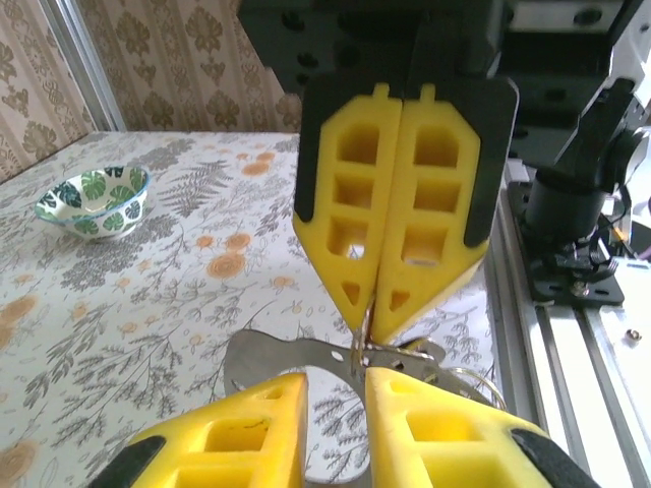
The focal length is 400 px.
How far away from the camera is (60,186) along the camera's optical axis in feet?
1.530

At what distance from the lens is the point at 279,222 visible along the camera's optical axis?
46.5cm

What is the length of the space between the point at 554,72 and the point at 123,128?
2.913 feet

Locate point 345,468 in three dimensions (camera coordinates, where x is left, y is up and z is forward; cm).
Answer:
(-1.0, -13.8, 24.3)

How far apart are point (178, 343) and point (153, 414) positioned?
6.4 cm

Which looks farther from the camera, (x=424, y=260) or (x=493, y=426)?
(x=424, y=260)

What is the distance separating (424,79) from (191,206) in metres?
0.461

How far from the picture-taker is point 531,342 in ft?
1.003

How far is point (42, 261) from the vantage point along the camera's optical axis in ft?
1.444

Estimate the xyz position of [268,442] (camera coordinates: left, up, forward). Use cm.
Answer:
(1.0, -3.2, 6.3)

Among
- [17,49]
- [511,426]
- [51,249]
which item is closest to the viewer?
[511,426]

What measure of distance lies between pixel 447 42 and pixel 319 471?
0.795 ft

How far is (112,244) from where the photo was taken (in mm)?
457

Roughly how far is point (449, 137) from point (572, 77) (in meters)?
0.045

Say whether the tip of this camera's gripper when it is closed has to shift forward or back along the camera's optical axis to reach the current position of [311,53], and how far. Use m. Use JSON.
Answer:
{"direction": "forward", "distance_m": 0.023}

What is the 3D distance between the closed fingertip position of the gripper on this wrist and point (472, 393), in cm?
3.7

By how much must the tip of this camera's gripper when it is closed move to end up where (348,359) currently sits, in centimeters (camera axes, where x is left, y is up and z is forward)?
(-0.4, 0.3, 1.5)

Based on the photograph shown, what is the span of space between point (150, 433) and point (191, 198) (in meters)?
0.493

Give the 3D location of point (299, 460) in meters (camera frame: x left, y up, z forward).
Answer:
(0.006, -0.043, 0.078)

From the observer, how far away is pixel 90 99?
76.3 cm

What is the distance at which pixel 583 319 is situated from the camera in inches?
12.62

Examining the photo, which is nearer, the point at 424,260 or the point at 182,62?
the point at 424,260

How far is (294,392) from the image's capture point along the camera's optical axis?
0.259ft

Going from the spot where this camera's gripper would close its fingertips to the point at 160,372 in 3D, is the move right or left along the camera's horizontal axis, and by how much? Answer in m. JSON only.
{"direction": "left", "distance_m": 0.135}

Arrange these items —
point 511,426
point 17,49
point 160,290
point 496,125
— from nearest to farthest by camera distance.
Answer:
point 511,426 < point 496,125 < point 160,290 < point 17,49

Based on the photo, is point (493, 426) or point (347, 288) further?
point (347, 288)

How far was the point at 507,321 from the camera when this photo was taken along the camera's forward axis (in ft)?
1.067
